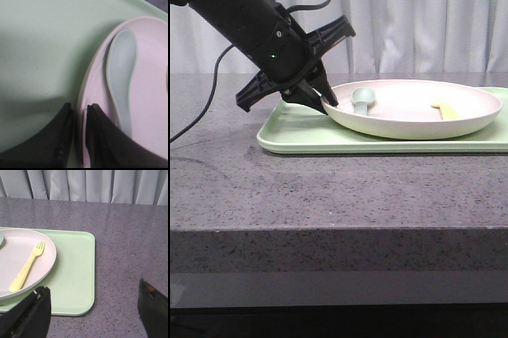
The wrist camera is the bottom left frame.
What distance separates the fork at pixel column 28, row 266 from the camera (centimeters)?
39.7 cm.
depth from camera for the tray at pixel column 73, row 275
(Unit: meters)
0.385 m.
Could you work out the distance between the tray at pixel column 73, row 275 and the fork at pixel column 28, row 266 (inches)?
4.2 in.
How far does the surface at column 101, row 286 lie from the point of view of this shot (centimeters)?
36.5 cm.
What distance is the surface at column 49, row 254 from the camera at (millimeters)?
427 mm.
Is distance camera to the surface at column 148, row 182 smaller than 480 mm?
No.
